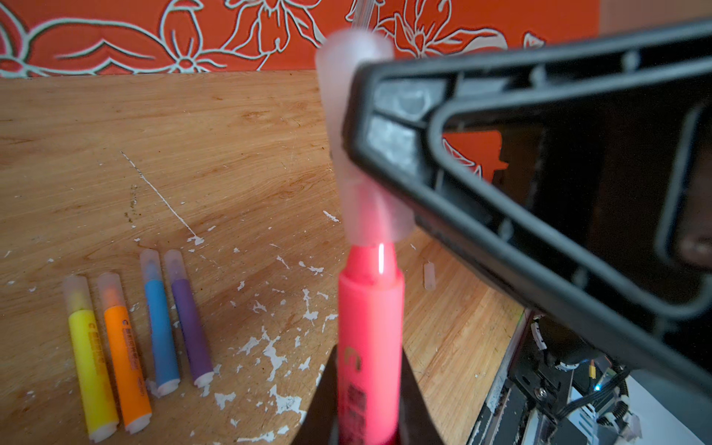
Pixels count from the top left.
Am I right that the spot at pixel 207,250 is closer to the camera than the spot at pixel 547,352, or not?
yep
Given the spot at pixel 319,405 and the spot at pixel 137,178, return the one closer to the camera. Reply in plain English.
Pretty sure it's the spot at pixel 319,405.
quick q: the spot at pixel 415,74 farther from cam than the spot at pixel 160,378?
nope
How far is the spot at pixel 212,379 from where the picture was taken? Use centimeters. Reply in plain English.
It's about 22.5 cm away.
